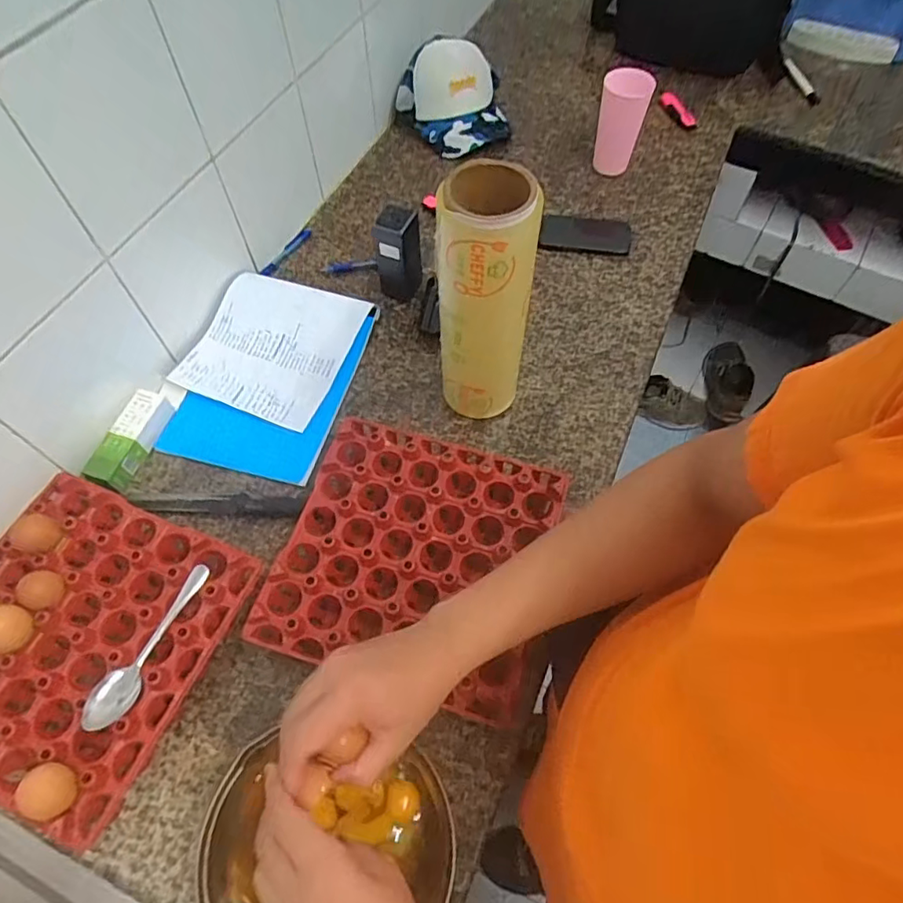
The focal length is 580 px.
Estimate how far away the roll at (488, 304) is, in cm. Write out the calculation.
Edges: (492, 159), (483, 419)
Real span ≈ 29.5 cm
Apparent span = √((492 − 483)² + (419 − 159)²) = 260 px
Distance = focal length × real span / apparent span = 580 × 29.5 / 260 = 65.8 cm
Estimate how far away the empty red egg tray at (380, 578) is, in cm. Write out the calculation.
Edges: (264, 579), (542, 675)
Real span ≈ 33.4 cm
Apparent span = √((542 − 264)² + (675 − 579)²) = 294 px
Distance = focal length × real span / apparent span = 580 × 33.4 / 294 = 65.9 cm
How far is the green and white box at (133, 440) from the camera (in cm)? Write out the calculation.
Edges: (162, 394), (100, 484)
Real span ≈ 13.8 cm
Apparent span = √((162 − 100)² + (484 − 394)²) = 109 px
Distance = focal length × real span / apparent span = 580 × 13.8 / 109 = 73.4 cm
